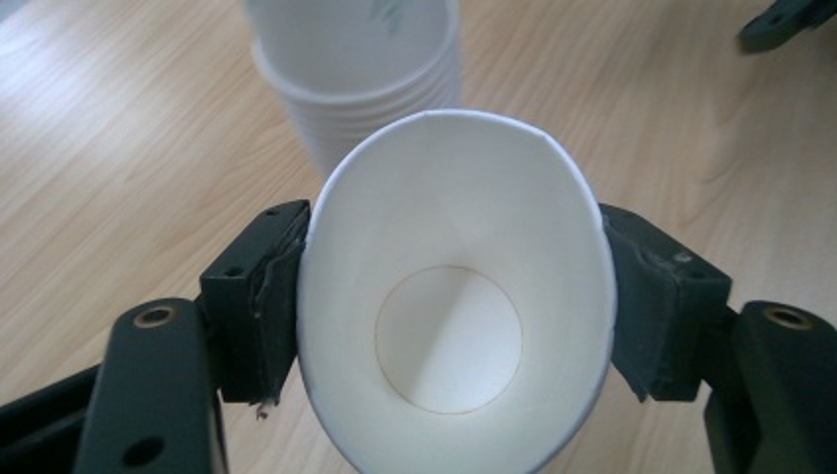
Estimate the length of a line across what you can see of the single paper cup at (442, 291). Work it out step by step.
Physical size: about 6.4 cm
Opposite edges: (301, 289), (615, 294)
Size in the image = sqrt((615 - 301)^2 + (294 - 289)^2) = 314 px
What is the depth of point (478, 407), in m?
0.119
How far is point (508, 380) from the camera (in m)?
0.122
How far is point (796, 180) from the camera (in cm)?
21.7
